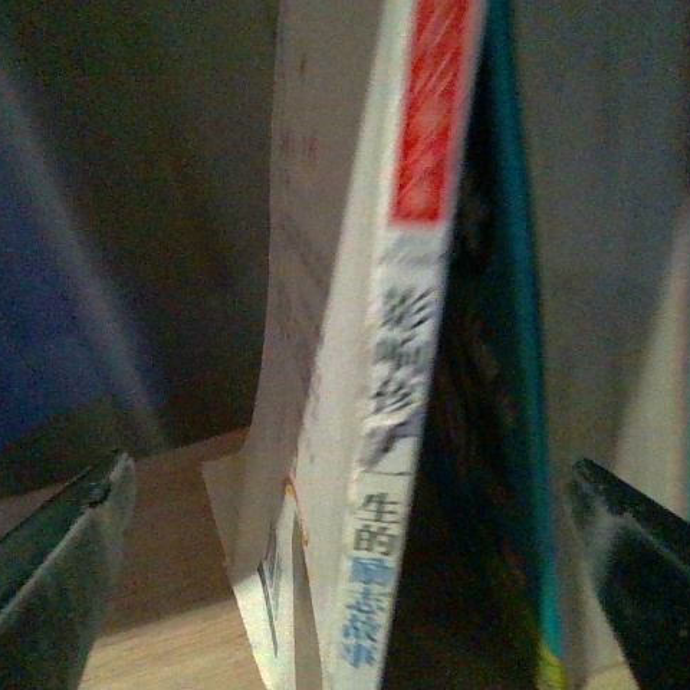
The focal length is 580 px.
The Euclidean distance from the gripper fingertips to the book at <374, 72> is 6.4 cm.
